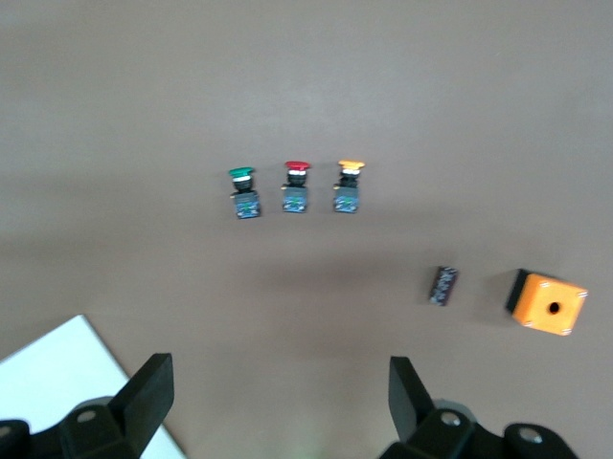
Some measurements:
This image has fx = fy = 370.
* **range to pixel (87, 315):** 66.1 centimeters.
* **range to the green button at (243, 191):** 58.6 centimeters.
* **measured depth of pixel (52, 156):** 60.3 centimeters.
